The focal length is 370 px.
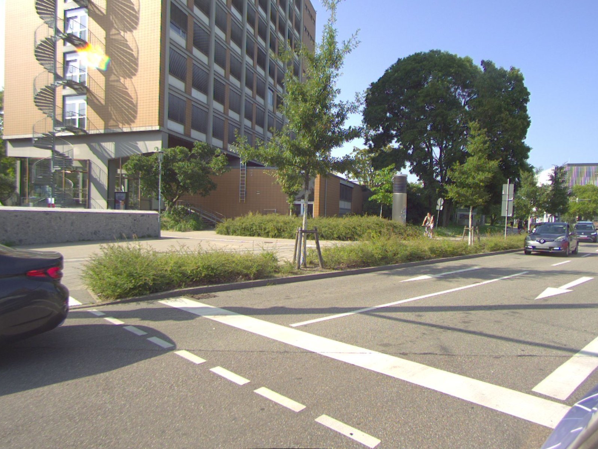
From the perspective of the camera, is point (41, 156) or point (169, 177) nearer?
point (169, 177)

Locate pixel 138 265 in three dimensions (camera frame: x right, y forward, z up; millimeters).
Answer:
(-3196, 7311, -787)

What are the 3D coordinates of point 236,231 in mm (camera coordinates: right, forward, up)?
(-4109, 23964, -430)

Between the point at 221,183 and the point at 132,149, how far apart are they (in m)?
7.59

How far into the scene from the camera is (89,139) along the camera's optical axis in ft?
103

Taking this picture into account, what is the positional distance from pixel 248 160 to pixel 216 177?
889 inches

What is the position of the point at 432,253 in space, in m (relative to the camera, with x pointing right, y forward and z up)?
(5.19, 14.55, -1.08)

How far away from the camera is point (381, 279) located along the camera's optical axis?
953 cm

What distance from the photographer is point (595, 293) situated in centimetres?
801

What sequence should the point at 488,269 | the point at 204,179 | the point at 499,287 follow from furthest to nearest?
the point at 204,179 → the point at 488,269 → the point at 499,287

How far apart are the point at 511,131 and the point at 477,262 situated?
992 inches

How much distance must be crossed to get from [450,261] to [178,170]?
19.5m

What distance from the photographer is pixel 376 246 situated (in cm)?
1263

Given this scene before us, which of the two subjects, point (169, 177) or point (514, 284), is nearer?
point (514, 284)

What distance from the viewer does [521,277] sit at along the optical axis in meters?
10.2

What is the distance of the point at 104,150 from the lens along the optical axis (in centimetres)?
3085

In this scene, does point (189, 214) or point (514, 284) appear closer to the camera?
point (514, 284)

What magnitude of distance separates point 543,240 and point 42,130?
127 ft

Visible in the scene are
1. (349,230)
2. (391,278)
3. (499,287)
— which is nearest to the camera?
(499,287)

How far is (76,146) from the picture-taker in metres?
31.8

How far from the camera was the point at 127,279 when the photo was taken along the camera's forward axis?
695 cm

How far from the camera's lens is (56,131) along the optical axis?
29.3 meters

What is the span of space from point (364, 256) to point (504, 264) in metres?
5.25
